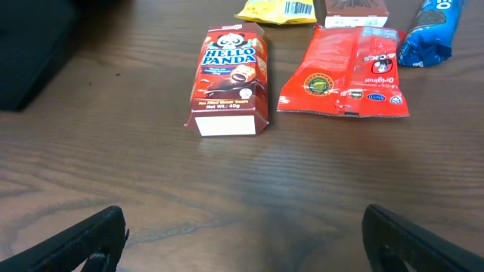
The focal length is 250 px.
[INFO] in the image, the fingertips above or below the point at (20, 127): below
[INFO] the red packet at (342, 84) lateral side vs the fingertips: right
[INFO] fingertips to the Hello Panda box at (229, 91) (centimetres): 15
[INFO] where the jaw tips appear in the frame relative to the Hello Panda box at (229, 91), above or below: below
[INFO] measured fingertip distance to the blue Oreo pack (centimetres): 29
